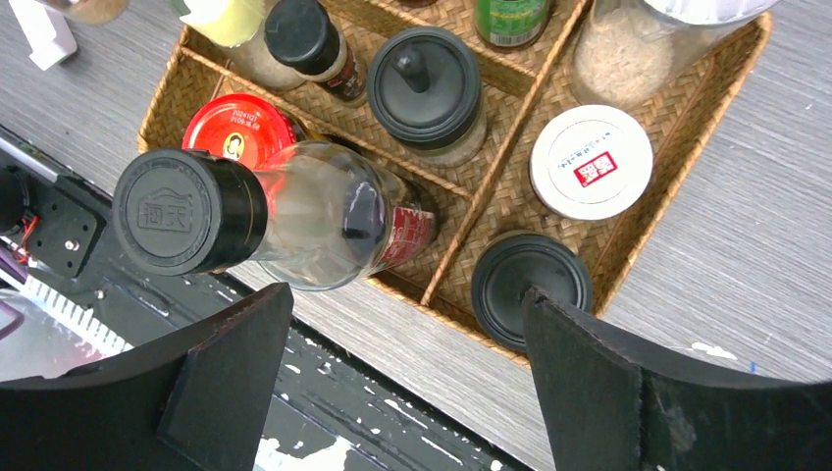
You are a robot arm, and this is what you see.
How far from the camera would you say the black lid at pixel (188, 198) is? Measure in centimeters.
9.8 centimeters, roughly.
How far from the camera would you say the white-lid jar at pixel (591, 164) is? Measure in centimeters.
22.3 centimeters, roughly.
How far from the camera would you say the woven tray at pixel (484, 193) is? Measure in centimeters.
28.1 centimeters, roughly.
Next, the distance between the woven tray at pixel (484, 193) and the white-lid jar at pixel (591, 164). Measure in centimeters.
Straight line: 7.5 centimeters.
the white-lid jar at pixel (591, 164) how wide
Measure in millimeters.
Just about 61 millimeters.
